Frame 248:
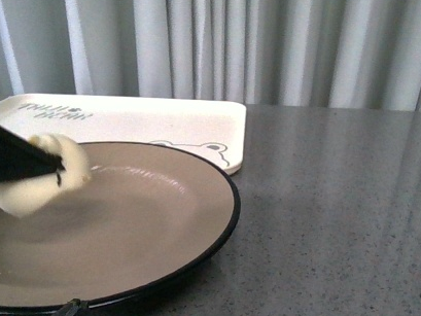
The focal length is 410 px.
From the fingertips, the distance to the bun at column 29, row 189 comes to two hundred sixteen millimetres.
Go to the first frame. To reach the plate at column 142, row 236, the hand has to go left.
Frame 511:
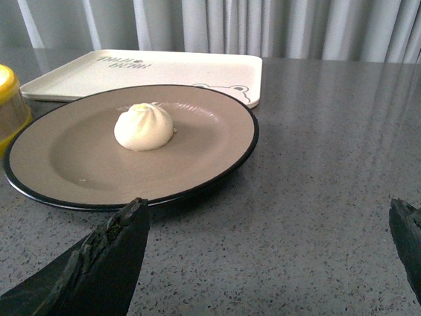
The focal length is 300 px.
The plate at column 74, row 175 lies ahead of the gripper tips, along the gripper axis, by one hundred thirty-one millimetres.
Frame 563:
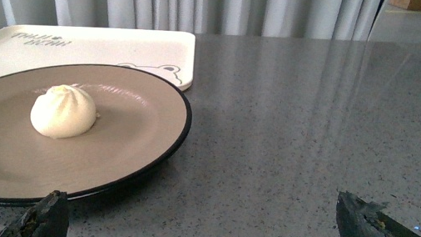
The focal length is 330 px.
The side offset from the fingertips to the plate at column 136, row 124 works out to thirty-nine millimetres left.
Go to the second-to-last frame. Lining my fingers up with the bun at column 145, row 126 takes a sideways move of ninety-nine millimetres left.
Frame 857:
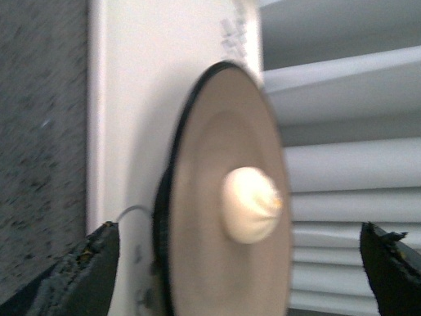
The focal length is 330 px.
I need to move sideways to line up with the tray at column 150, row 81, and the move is forty-eight millimetres left.
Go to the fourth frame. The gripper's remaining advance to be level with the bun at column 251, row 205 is one hundred ten millimetres.
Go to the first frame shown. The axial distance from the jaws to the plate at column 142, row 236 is one hundred eighty-three millimetres.
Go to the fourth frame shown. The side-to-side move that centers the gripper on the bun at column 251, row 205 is twenty-three millimetres right.
